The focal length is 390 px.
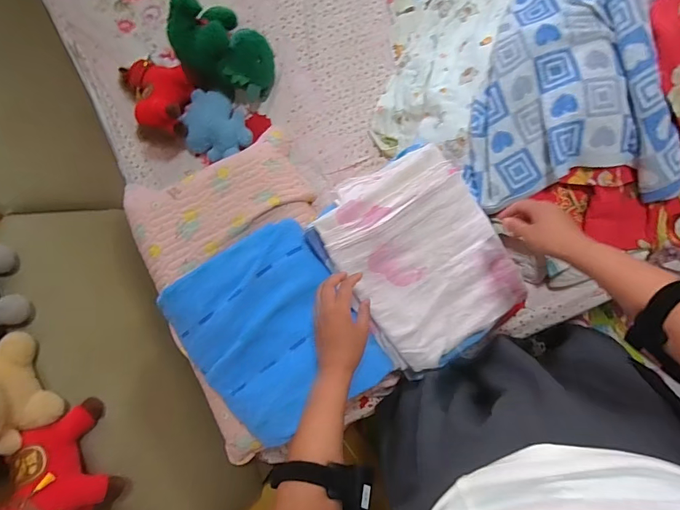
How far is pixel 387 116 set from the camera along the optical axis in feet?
3.114

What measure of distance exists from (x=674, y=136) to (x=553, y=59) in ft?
0.820

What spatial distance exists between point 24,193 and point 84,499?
0.671 metres

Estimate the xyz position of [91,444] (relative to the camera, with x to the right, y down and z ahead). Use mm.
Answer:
(-448, 343, 697)

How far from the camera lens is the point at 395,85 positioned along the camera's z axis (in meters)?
0.951

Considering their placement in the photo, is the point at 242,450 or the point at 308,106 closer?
the point at 242,450

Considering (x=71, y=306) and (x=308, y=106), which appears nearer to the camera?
(x=71, y=306)

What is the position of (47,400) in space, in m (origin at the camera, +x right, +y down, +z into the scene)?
(-0.506, 0.251, 0.666)

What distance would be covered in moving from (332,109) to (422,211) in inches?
18.51

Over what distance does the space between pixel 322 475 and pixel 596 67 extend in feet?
2.532

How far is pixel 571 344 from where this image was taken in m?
0.742

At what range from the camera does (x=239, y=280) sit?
672 mm

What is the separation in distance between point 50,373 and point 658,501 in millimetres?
862

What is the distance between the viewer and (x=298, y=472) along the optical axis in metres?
0.430

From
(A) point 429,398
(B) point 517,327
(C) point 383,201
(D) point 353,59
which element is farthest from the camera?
(D) point 353,59

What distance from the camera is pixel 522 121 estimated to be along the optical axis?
716 mm

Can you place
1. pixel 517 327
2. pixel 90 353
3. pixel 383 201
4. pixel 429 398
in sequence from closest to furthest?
pixel 429 398 < pixel 383 201 < pixel 90 353 < pixel 517 327

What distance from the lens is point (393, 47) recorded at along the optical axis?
98.8cm

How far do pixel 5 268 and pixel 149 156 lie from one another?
438 millimetres

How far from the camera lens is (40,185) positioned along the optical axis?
0.918 metres

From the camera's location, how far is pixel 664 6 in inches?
26.17

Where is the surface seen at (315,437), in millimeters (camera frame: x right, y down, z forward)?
(-29, 217, 459)

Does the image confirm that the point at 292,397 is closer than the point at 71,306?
Yes
